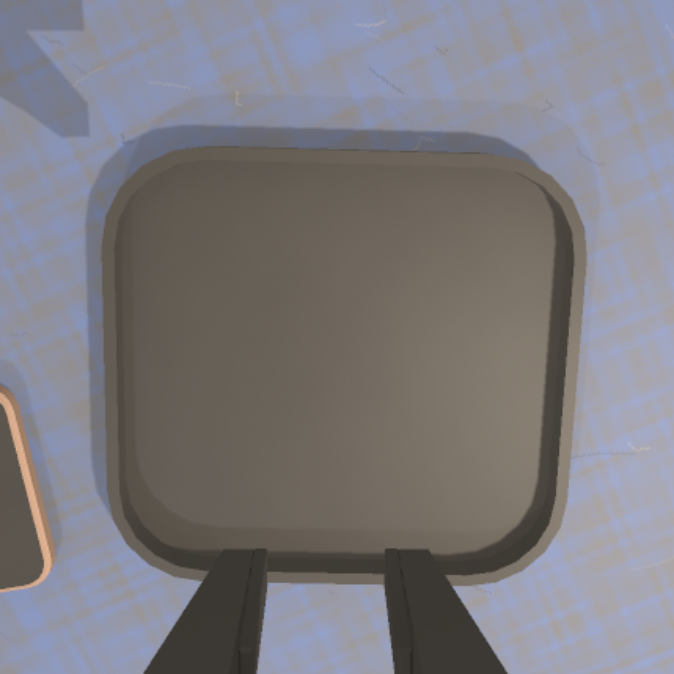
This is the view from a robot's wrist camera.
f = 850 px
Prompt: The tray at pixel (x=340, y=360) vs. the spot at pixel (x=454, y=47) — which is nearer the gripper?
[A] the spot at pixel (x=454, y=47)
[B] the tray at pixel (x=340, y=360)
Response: B

